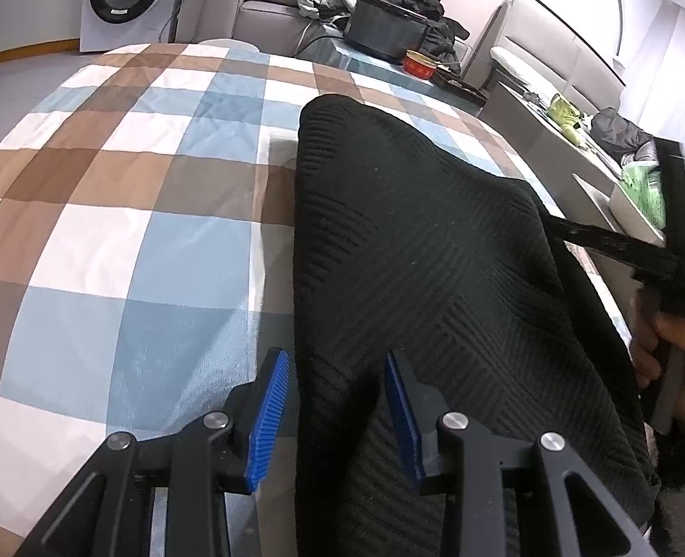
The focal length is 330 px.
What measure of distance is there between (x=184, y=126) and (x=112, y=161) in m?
0.082

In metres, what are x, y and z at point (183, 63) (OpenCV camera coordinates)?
(-0.219, -0.294, 0.348)

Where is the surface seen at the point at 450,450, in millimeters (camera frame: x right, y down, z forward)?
(26, 42, 71)

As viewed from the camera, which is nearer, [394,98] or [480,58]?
[394,98]

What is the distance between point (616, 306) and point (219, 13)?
1.880 m

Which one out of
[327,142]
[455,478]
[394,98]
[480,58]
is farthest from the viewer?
[480,58]

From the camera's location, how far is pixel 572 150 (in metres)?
0.706

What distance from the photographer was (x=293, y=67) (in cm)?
43.9

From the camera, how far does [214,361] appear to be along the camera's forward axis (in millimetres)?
155

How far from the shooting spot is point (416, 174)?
258 millimetres

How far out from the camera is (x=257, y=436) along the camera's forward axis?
7.7 centimetres

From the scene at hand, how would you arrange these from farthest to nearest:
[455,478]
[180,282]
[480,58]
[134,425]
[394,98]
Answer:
[480,58] > [394,98] > [180,282] > [134,425] > [455,478]

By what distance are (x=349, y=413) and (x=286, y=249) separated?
0.387 feet

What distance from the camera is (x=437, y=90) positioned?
98.4cm

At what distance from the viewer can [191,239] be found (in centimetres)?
19.3

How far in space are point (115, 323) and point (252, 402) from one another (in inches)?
4.24

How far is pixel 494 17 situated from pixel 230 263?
3.297 m

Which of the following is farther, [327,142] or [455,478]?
[327,142]

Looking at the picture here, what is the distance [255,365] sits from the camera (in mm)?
162

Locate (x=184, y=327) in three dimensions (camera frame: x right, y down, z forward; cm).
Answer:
(-8.3, 2.6, 15.9)

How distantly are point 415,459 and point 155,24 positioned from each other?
2169mm

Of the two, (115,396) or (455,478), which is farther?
(115,396)

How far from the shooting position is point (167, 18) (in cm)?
123.6
